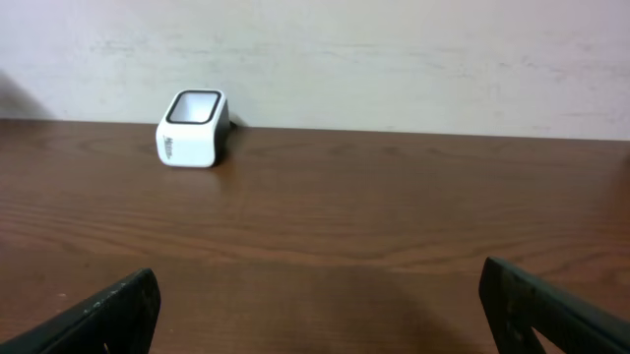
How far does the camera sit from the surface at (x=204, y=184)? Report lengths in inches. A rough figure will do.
18 in

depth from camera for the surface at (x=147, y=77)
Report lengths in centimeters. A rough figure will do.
57 cm

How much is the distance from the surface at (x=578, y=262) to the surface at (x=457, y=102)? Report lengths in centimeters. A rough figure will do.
31 cm

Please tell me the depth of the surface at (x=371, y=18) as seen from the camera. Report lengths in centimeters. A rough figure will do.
49 cm

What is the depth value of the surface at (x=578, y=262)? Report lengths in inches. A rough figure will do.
13 in

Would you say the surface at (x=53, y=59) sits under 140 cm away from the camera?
yes

